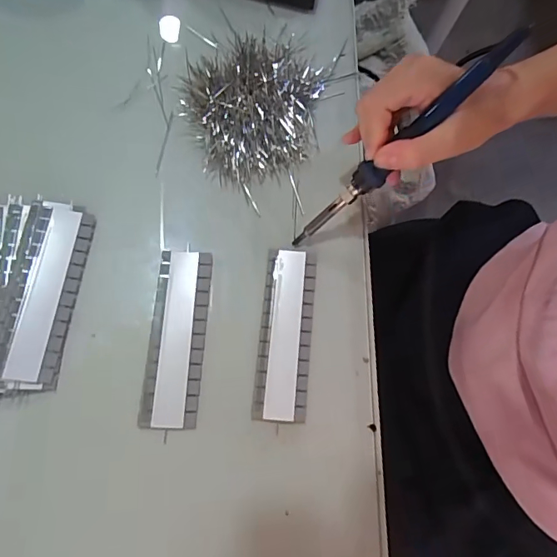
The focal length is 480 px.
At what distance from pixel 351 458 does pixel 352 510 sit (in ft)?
0.10

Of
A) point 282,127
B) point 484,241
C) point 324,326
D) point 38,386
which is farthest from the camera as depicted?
point 484,241

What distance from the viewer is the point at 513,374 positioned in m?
0.41

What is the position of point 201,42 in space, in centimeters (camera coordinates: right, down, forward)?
(-7.1, -22.0, 43.0)

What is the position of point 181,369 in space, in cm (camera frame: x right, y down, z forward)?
(-6.9, 6.3, 35.7)

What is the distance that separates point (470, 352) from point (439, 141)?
0.630ft

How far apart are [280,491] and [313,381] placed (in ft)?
0.25

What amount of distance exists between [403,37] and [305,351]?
83.6cm

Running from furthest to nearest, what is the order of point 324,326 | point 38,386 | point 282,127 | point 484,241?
point 484,241
point 282,127
point 324,326
point 38,386

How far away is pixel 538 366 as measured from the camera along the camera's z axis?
1.200 ft

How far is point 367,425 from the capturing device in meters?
0.37

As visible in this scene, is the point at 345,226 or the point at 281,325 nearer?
the point at 281,325

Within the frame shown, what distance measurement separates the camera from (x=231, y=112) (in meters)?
0.41

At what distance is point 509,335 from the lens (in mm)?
413

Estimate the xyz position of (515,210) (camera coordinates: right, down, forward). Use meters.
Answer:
(0.261, -0.076, 0.525)

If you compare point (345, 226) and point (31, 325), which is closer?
point (31, 325)

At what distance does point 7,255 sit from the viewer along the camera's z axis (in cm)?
35.4

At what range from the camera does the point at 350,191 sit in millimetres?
366

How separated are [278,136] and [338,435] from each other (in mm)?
246

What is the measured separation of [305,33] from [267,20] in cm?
4.0

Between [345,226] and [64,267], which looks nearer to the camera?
[64,267]

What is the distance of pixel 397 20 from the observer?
961 mm

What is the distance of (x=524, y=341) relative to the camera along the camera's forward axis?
390 millimetres
